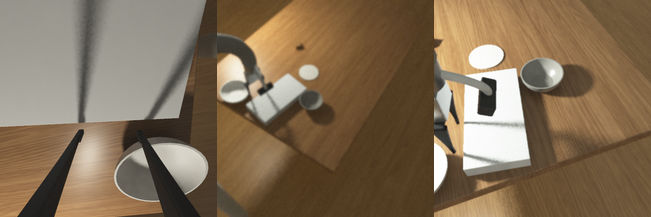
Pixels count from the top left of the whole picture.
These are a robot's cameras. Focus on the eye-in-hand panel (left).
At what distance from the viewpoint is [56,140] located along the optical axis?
0.597 feet

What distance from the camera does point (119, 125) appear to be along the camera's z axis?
16.6 centimetres

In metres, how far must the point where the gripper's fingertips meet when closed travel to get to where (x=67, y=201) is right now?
0.254

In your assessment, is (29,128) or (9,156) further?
(9,156)

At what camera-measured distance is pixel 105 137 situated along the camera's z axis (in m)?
0.177

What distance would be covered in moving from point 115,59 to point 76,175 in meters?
0.229

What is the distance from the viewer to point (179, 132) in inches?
6.68

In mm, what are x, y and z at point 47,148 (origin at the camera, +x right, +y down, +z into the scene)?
(-107, 69, 190)

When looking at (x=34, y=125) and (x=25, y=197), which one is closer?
(x=34, y=125)

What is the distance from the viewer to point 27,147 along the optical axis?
7.49 inches

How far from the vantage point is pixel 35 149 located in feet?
0.629

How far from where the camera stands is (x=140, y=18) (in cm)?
8.5

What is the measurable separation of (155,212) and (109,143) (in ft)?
0.834

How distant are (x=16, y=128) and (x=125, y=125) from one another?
172mm

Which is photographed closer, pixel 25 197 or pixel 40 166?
pixel 40 166

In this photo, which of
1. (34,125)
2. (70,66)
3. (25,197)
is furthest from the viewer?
(25,197)

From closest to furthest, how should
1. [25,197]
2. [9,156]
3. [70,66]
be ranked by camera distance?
[70,66] < [9,156] < [25,197]

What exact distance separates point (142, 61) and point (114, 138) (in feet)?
0.405

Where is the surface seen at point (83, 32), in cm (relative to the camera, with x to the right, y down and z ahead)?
(-2.0, -6.2, 8.9)

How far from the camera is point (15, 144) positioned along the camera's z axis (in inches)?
7.41

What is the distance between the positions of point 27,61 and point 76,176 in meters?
0.219

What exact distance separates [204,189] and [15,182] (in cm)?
260.7

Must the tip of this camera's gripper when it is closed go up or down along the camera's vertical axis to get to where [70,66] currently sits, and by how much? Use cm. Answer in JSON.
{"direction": "up", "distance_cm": 6.7}

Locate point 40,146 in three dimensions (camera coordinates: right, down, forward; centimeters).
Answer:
(-11.8, 6.6, 18.9)

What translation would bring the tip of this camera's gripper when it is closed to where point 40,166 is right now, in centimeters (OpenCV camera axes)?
(-13.2, 8.3, 7.5)

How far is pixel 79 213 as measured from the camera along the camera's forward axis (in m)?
0.289
